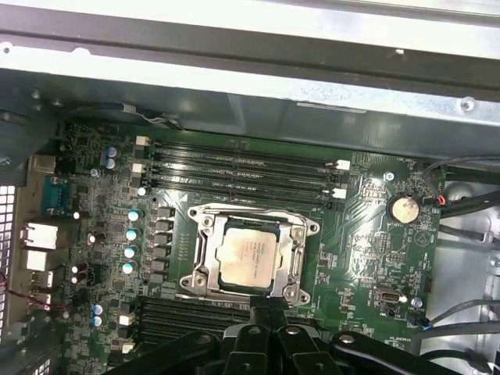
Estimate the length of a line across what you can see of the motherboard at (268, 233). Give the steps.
True size ≈ 29.6 cm
Endpoints: (70, 249), (438, 220)
Apparent size = √((438 − 70)² + (249 − 220)²) = 369 px
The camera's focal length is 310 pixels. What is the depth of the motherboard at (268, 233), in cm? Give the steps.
Depth = focal length × true size ÷ apparent size = 310 × 29.6 ÷ 369 = 24.9 cm
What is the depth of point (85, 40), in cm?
9.3
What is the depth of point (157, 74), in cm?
9.3
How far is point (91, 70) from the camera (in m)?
0.094
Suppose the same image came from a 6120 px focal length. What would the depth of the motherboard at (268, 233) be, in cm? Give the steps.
Depth = focal length × true size ÷ apparent size = 6120 × 29.6 ÷ 369 = 490.9 cm
